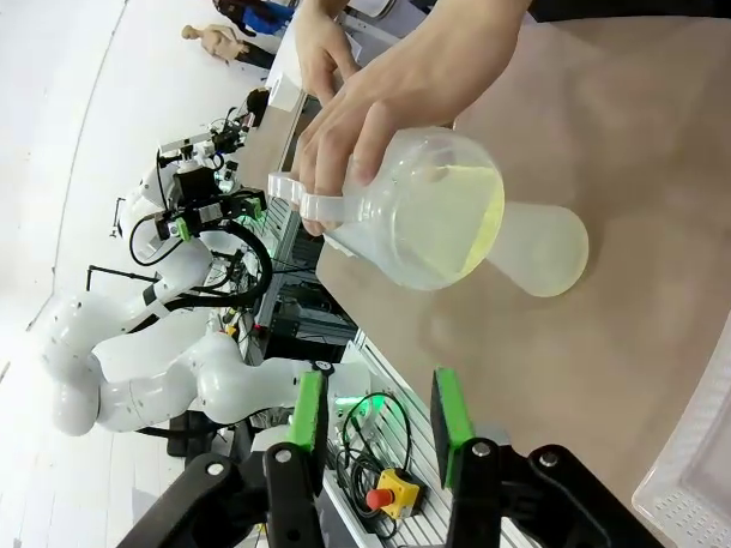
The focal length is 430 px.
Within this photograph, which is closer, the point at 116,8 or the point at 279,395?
the point at 279,395

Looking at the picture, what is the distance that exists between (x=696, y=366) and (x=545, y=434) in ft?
0.600

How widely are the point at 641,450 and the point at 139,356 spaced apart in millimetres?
4315

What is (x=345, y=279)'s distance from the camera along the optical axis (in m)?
0.921

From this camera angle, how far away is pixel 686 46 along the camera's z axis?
1.089 feet

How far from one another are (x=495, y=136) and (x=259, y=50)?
4304 millimetres

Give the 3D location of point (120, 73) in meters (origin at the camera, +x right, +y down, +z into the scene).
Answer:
(-2.431, -2.016, 3.521)

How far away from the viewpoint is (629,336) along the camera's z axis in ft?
1.184

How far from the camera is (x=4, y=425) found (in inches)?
83.89

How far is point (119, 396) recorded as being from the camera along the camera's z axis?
75.3 centimetres

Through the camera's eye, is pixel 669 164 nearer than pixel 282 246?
Yes

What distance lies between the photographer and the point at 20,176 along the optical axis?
330.3 cm

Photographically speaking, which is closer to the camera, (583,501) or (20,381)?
(583,501)

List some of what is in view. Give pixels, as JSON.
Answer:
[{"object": "beaker", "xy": [426, 224]}]

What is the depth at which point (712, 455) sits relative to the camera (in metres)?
0.254

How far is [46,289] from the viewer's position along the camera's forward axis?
12.462 feet

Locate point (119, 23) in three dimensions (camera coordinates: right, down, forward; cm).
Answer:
(-243.7, -251.8, 331.2)

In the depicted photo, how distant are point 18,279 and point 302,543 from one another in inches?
200.87
